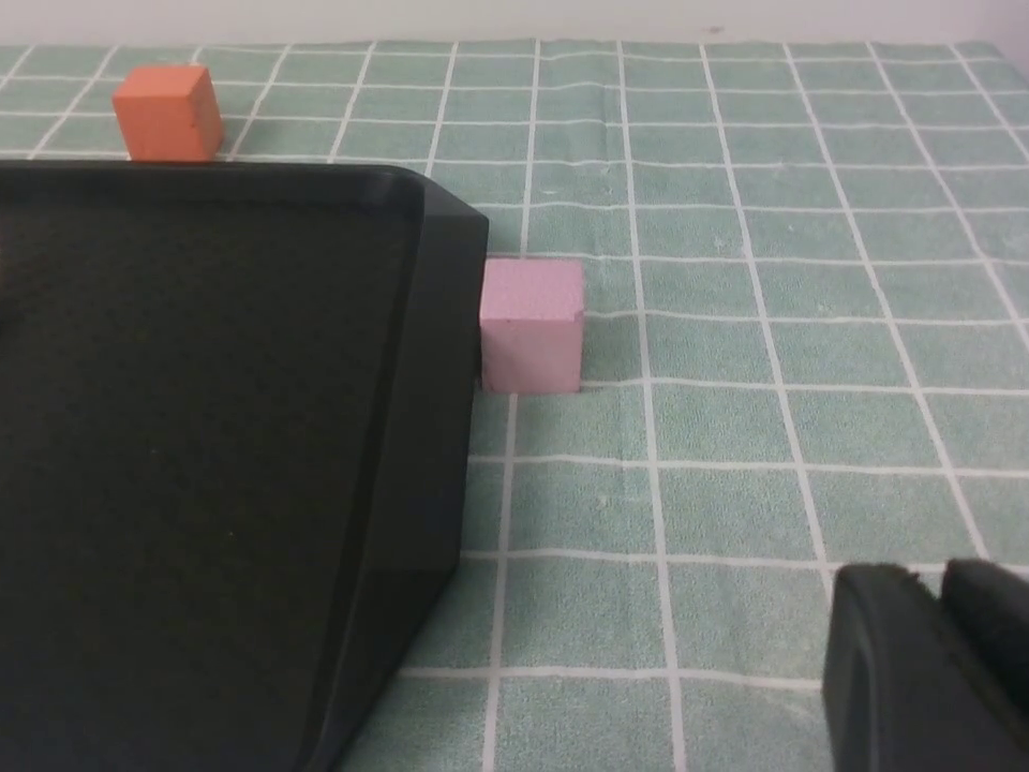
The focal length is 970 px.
<question>In the real world, how wide is the pale pink cube @ (x=533, y=287)? No need to be exact.</question>
<answer>0.03 metres</answer>
<question>Need the closer of the pale pink cube @ (x=533, y=287) and the black tray @ (x=161, y=559) to the camera.</question>
<answer>the black tray</answer>
